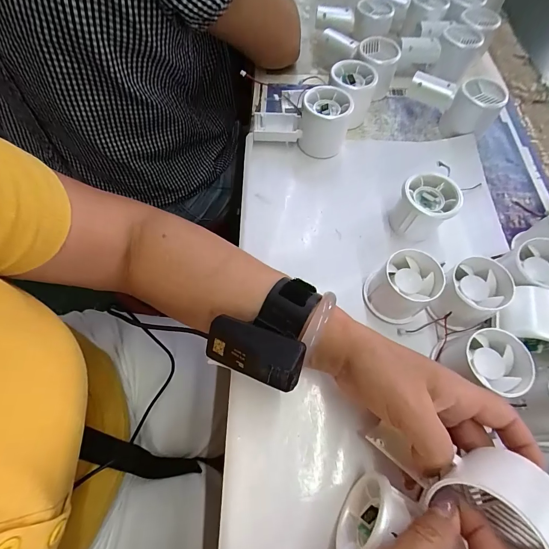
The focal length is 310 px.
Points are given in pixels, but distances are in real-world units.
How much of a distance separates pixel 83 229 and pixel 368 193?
295 mm

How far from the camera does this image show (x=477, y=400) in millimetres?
199

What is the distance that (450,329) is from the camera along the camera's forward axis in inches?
11.51

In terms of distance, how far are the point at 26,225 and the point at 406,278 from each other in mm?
282

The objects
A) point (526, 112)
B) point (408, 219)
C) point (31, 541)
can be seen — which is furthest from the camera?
point (526, 112)

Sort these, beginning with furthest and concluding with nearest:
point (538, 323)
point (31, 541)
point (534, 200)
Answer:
1. point (534, 200)
2. point (538, 323)
3. point (31, 541)

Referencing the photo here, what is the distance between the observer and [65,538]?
0.903 ft

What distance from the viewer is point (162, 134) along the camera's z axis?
454 millimetres

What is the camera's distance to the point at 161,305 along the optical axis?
275 millimetres

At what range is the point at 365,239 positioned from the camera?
34.0 cm

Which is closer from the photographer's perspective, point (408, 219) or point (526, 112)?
point (408, 219)

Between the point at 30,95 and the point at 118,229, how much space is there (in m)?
0.288

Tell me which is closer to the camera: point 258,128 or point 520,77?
point 258,128

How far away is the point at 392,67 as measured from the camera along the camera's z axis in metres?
0.410

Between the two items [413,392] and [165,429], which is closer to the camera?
[413,392]

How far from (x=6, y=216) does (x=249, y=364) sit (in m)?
0.164

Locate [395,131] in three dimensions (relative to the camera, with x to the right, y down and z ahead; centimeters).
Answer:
(16.2, -19.1, 41.4)

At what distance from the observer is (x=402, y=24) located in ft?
1.640

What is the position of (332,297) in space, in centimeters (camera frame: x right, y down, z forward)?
(4.6, 1.8, 24.5)

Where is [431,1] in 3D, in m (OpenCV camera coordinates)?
(0.252, -0.439, 0.498)

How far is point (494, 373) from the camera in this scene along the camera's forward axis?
9.60 inches

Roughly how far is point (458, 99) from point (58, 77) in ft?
1.529

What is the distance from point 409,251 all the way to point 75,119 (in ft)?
1.376
